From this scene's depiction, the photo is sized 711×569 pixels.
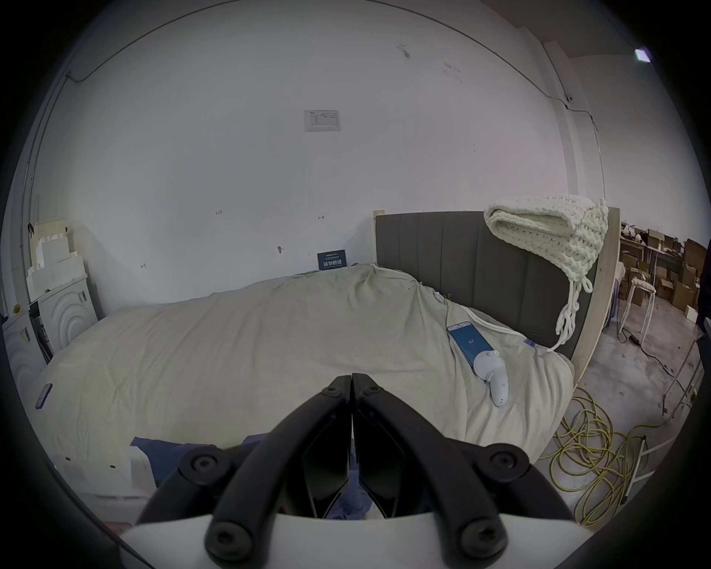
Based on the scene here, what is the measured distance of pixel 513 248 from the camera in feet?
1.288

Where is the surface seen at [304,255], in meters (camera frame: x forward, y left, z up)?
(1.247, 0.314, 0.178)

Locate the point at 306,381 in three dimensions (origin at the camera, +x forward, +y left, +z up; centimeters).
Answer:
(40.2, 10.2, -19.9)

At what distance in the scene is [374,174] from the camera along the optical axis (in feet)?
4.050

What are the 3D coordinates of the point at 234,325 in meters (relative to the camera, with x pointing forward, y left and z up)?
(0.638, 0.414, -0.139)

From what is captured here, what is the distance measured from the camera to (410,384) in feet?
1.201

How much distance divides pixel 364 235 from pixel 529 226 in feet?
3.560

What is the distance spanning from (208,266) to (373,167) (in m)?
1.203

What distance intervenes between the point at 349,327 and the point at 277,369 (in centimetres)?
23.1

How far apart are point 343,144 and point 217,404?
4.567 ft

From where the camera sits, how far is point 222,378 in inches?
15.63

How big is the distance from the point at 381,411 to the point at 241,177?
1.331 m

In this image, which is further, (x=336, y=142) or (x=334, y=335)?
(x=336, y=142)

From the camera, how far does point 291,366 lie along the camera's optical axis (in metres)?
0.445

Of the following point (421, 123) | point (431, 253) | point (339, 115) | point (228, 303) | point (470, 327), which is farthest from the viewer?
point (421, 123)

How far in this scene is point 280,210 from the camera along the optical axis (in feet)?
3.719

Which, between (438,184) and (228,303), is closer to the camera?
(228,303)

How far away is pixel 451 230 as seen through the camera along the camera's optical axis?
1.984ft

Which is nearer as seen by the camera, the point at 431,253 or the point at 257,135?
the point at 431,253

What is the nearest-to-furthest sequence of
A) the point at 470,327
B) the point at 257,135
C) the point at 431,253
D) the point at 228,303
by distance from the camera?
the point at 470,327 → the point at 431,253 → the point at 228,303 → the point at 257,135

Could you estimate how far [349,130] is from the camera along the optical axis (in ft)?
3.633

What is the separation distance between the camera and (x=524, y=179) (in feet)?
5.405

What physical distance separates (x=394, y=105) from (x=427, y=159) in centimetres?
47.0
